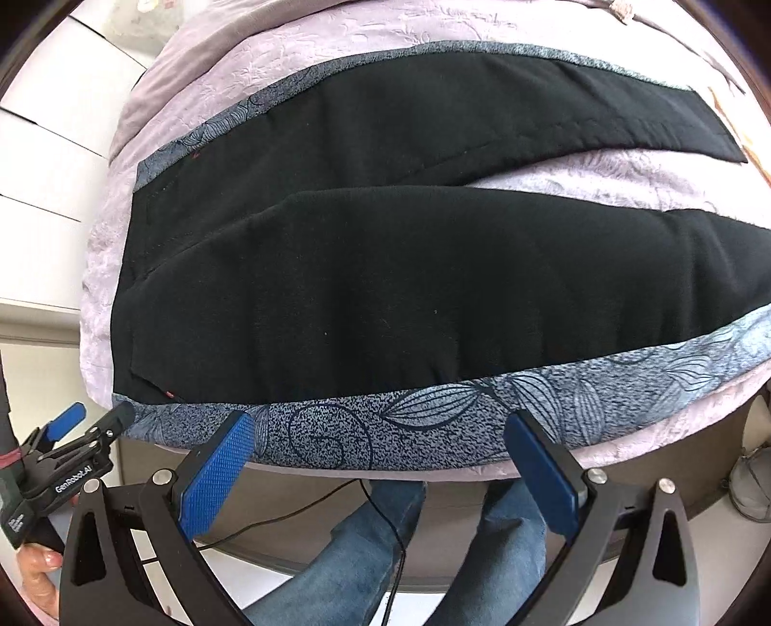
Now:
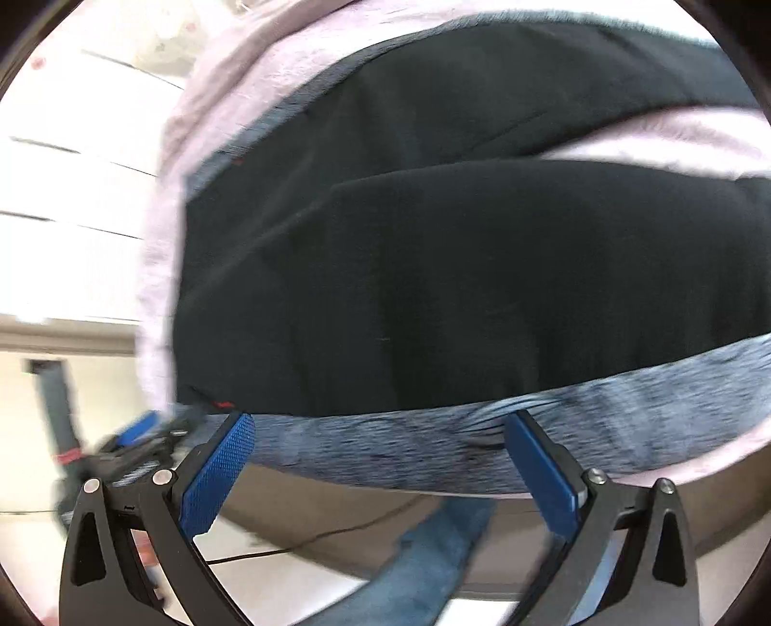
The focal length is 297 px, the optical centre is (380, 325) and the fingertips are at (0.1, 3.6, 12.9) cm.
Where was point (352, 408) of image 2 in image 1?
[298, 395]
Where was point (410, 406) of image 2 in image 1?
[349, 392]
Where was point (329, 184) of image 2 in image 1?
[283, 189]
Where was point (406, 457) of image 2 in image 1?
[346, 437]
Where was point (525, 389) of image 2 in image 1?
[448, 379]
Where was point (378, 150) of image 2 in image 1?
[333, 162]
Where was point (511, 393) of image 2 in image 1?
[436, 382]
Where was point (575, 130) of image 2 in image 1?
[514, 162]
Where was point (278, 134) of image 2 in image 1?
[237, 132]
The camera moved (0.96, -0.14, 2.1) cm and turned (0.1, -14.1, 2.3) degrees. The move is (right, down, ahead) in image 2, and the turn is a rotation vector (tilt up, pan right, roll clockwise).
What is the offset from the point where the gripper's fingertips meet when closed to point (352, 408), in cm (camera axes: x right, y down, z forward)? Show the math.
Same point in image 1: (298, 395)
Lens distortion: too large to triangulate
Depth ≈ 15.5 cm
Right of the camera ≈ -1.5 cm
Down from the camera ≈ 4.5 cm
From the fingertips = (right, down, depth) - fingertips = (-1.5, 4.5, 15.5) - (0.1, 3.6, 12.9) = (-1.6, 0.9, 2.6) cm
Is that point where the fingertips would close? no
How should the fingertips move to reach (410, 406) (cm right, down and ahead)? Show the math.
Same point in image 1: (349, 392)
Lens distortion: too large to triangulate
Depth ≈ 13.9 cm
Right of the camera = (x - centre x) × depth / focal length = (410 - 380) × 13.9 / 297 = 1.4 cm
Down from the camera = (y - centre y) × depth / focal length = (406 - 325) × 13.9 / 297 = 3.8 cm
From the fingertips = (right, down, depth) - fingertips = (1.4, 3.8, 13.9) - (0.1, 3.6, 12.9) = (1.3, 0.2, 1.0) cm
Is that point where the fingertips would close? maybe
